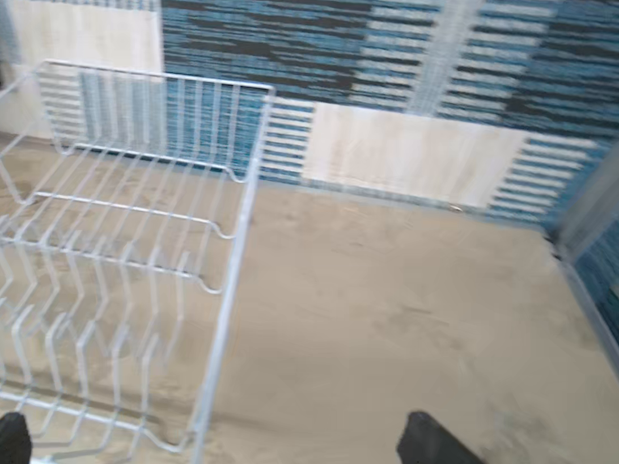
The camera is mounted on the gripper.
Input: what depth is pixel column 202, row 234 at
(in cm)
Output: Estimated at 46.2 cm.
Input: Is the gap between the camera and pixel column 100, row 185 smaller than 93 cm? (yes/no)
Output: yes
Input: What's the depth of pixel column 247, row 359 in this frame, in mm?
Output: Its depth is about 368 mm.
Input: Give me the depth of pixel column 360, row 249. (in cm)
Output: The camera is 50.4 cm from pixel column 360, row 249.
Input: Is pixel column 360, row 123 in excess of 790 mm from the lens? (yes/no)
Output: no
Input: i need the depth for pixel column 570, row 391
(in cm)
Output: Its depth is about 43.1 cm.
